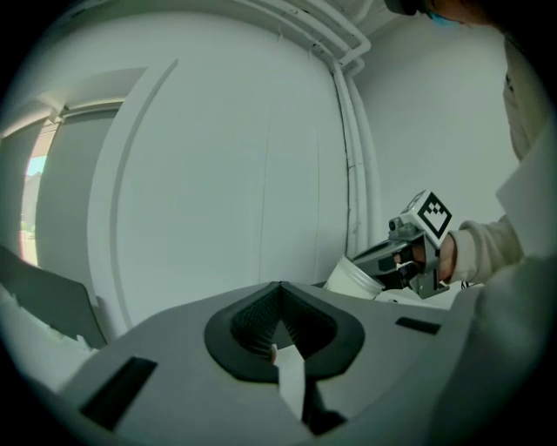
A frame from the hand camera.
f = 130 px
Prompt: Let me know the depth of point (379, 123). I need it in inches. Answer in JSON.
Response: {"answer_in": 28.2}

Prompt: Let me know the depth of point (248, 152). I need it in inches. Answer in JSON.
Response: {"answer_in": 16.6}

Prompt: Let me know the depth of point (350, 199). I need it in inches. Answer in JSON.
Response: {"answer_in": 27.4}

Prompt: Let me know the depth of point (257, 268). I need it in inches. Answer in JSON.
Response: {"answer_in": 17.1}

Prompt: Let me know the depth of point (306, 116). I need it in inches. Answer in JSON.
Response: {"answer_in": 22.5}

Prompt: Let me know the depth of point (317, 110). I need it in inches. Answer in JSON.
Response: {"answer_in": 24.3}

